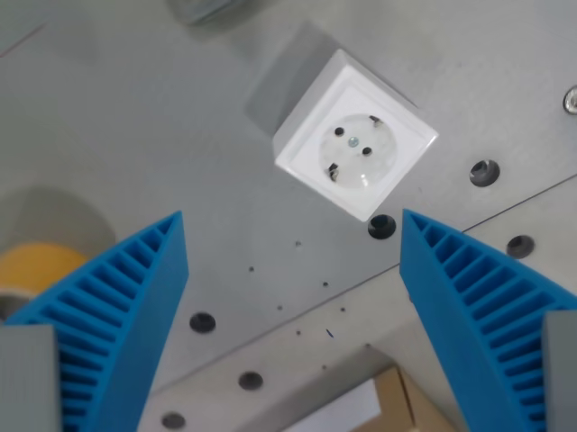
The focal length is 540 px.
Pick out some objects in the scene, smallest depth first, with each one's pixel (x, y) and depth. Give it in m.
- white power socket: [347, 139]; 0.293 m
- yellow tape roll: [27, 270]; 0.321 m
- cardboard box: [390, 401]; 0.370 m

